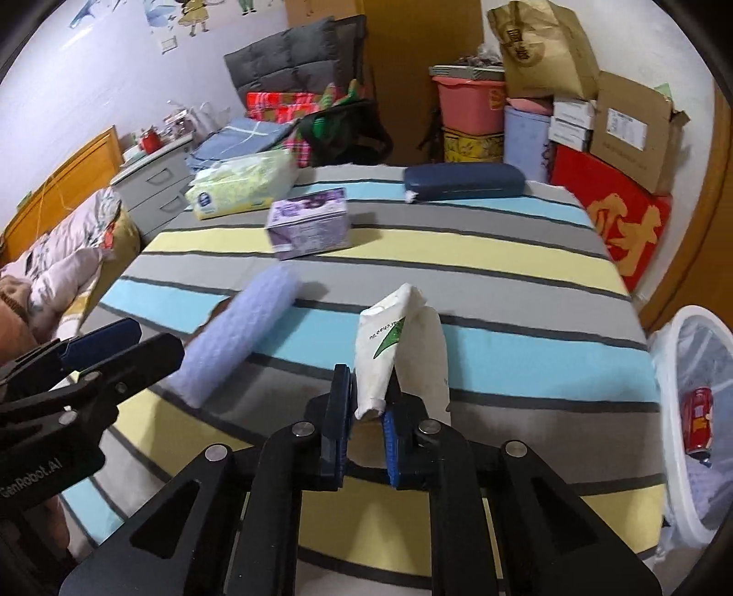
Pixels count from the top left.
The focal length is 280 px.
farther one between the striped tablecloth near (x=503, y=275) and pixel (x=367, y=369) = the striped tablecloth near (x=503, y=275)
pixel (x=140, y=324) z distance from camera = 21.4 centimeters
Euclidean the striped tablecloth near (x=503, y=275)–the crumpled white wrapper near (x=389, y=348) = 13.8 centimeters
